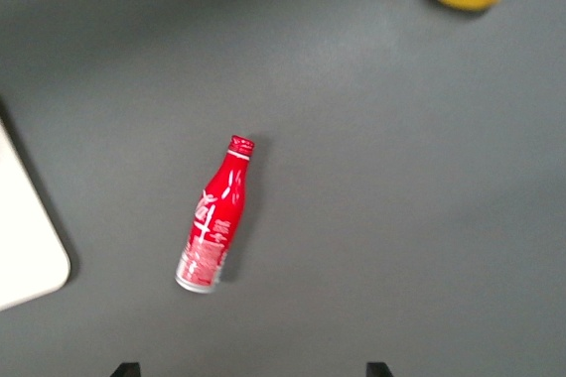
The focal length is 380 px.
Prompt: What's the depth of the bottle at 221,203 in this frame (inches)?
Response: Around 16.6 inches.

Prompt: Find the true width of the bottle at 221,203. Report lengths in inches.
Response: Looks like 1.9 inches.

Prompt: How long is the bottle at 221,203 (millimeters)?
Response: It's about 182 millimeters long.

